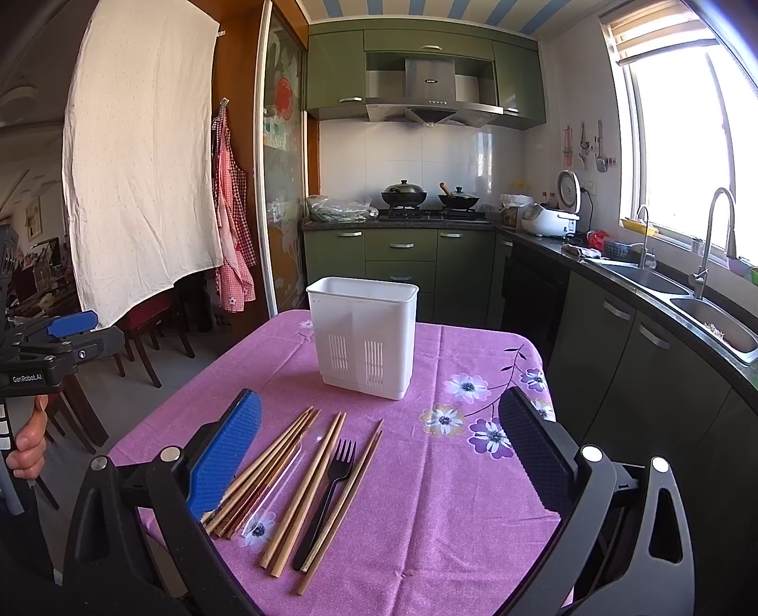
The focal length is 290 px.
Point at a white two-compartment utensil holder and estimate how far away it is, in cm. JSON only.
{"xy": [363, 332], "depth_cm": 37.6}
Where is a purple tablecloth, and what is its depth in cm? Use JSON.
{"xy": [450, 497], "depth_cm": 25.9}
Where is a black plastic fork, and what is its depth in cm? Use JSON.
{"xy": [332, 484], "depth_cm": 27.4}
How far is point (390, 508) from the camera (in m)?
0.251
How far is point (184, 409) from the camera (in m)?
0.371
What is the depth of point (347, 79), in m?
1.526
